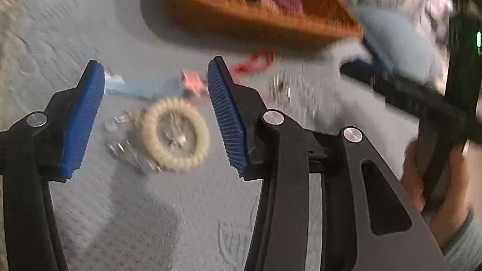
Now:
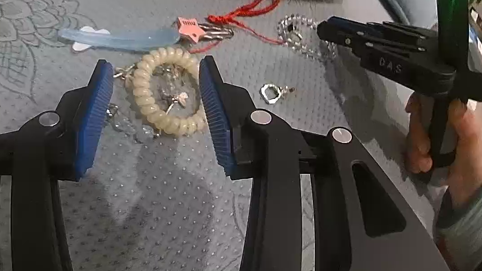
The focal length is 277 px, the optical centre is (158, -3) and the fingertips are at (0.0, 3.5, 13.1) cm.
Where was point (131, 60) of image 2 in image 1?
[140, 105]
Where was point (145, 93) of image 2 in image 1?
[151, 134]
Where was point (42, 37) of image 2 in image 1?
[63, 77]
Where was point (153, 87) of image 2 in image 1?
[158, 129]
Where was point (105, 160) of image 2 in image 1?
[114, 186]
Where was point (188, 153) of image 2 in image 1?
[183, 185]
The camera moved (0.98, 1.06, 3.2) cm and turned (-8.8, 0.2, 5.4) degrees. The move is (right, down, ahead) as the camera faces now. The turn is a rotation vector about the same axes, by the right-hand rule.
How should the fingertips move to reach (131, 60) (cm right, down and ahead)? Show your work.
In image 1: (140, 105)
Lens distortion: small
Without the rotation = (140, 105) rotated by (8.8, -0.2, -5.4) degrees = (148, 60)
Parallax in x = 148 - 131 = 17 px
Pixels from centre = 148 - 158 = -10 px
Depth = (focal length * move right - pixels from centre * move ahead) / parallax = (277 * 0.98 - (-10) * 3.2) / 17 = (271.46 - (-32)) / 17 = 303.46 / 17 = 17.9 cm
Right of the camera = (x - centre x) * depth / focal length = (131 - 158) * 17.9 / 277 = -1.7 cm
Down from the camera = (y - centre y) * depth / focal length = (60 - (-3)) * 17.9 / 277 = 4.1 cm
Offset = (right, down, depth) - fingertips = (-1.7, 4.1, 17.9) - (0.0, 3.5, 13.1) = (-1.7, 0.6, 4.8) cm
Would the fingertips close on that exact spot? no
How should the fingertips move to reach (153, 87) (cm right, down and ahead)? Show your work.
In image 1: (158, 129)
Lens distortion: noticeable, but triangulation still works here
Without the rotation = (158, 129) rotated by (8.8, -0.2, -5.4) degrees = (167, 80)
Parallax in x = 167 - 153 = 14 px
Pixels from centre = 167 - 158 = 9 px
Depth = (focal length * move right - pixels from centre * move ahead) / parallax = (277 * 0.98 - 9 * 3.2) / 14 = (271.46 - 28.8) / 14 = 242.66 / 14 = 17.3 cm
Right of the camera ~ -0.3 cm
Down from the camera ~ 5.8 cm
Offset = (right, down, depth) - fingertips = (-0.3, 5.8, 17.3) - (0.0, 3.5, 13.1) = (-0.3, 2.3, 4.2) cm
Would the fingertips close on that exact spot? no
